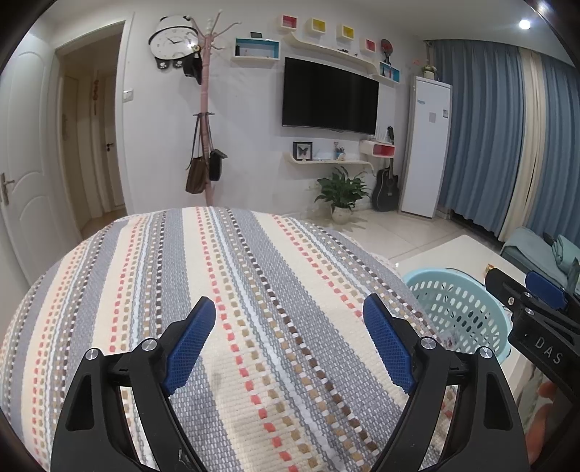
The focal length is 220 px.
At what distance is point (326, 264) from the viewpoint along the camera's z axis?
0.921 feet

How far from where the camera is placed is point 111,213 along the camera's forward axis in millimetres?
2281

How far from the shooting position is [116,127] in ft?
3.662

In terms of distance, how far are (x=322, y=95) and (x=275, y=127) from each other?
0.514m

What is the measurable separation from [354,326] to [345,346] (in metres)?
0.026

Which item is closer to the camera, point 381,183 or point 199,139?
point 199,139

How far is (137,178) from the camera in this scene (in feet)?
4.501

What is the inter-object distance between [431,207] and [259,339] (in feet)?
9.001

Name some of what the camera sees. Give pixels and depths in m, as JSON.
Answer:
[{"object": "striped cover", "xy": [235, 290], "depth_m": 0.234}, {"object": "basket", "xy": [457, 301], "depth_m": 0.391}]

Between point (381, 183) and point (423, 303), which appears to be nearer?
point (423, 303)

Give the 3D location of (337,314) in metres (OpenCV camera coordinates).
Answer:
(0.047, 0.074, 0.211)

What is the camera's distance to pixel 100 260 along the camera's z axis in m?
0.247

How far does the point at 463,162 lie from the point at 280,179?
2220 millimetres

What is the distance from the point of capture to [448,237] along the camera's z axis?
198.2cm

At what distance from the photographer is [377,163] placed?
2.294m

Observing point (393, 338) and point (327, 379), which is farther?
point (327, 379)

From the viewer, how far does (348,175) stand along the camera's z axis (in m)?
2.186

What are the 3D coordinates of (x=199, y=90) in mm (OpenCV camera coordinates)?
(-669, -1106, 1277)
